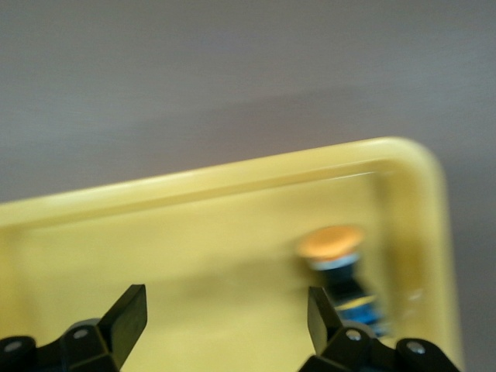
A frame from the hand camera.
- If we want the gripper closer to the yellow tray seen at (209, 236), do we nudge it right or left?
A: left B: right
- A: left
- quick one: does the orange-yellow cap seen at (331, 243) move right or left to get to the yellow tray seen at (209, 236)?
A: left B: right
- A: left
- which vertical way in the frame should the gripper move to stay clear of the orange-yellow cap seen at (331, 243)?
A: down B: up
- A: down
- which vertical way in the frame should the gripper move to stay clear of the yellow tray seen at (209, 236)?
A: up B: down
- B: down
